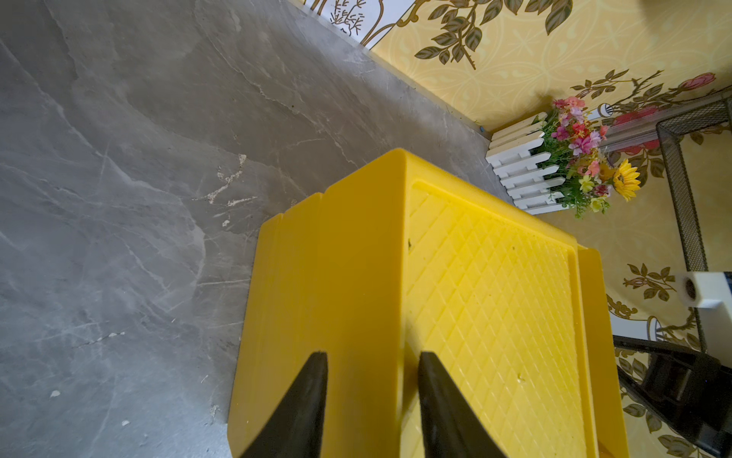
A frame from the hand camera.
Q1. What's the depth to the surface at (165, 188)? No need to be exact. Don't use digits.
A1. Twenty-three centimetres.

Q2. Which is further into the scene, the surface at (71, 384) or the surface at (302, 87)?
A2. The surface at (302, 87).

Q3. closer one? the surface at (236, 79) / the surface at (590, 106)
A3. The surface at (236, 79).

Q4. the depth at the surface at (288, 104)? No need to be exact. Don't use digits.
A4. Thirty-one centimetres.

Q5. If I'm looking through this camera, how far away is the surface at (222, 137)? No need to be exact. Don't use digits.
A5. Twenty-seven centimetres.

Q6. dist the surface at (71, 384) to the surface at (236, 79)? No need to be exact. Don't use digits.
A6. Twenty-eight centimetres.

